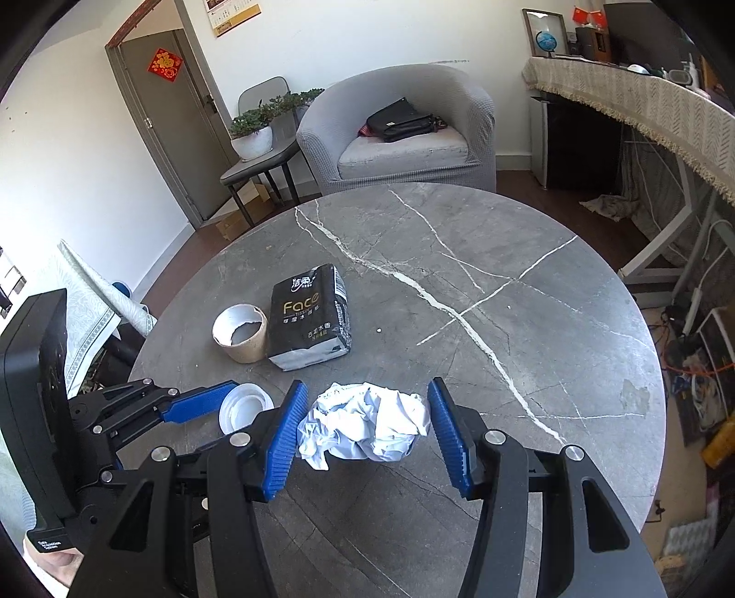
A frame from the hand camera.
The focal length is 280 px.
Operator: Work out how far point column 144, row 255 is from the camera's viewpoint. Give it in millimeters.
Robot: 1599 mm.
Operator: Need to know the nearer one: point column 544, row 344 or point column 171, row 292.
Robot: Point column 544, row 344.
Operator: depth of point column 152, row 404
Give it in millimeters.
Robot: 132 mm.
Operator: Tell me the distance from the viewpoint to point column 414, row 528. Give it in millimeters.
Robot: 103 mm.
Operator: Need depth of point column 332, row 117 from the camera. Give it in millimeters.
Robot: 930 mm.
